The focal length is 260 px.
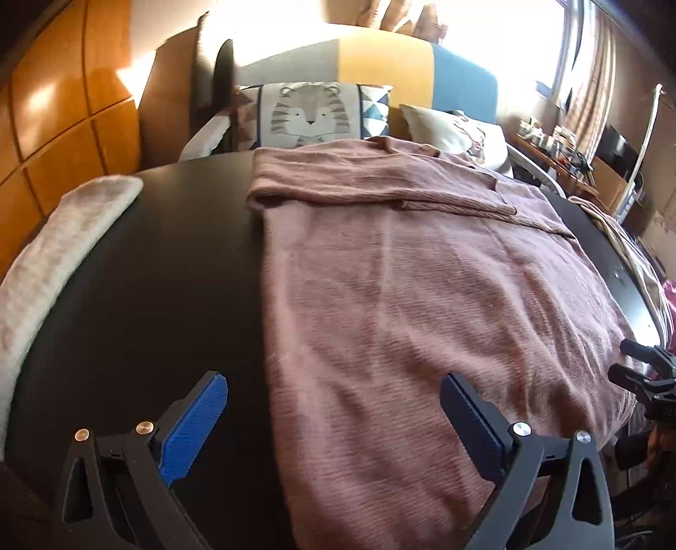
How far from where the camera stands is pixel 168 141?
86.8 centimetres

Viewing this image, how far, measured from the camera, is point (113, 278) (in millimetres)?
203

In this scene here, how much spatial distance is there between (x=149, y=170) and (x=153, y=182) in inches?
2.90

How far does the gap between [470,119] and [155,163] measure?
145.6 centimetres

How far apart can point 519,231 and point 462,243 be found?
135 mm

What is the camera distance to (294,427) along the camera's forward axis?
4.86 inches

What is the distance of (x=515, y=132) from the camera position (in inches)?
42.68

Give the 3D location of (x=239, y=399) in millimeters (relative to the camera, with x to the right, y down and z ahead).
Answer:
(-60, 66, 149)

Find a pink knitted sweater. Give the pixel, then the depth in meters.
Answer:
(422, 270), 0.207 meters

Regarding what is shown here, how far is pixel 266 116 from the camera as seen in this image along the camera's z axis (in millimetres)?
647

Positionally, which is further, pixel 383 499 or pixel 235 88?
pixel 235 88

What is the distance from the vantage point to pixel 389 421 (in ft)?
0.430

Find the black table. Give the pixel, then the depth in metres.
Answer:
[148, 275], 0.208 metres

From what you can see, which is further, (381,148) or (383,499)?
(381,148)

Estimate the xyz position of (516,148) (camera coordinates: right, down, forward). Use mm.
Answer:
(1108, -887, 1089)

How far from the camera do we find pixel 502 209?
0.282 meters

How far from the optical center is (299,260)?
0.208 meters

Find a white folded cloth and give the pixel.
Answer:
[55,250]

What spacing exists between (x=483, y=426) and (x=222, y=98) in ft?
3.596
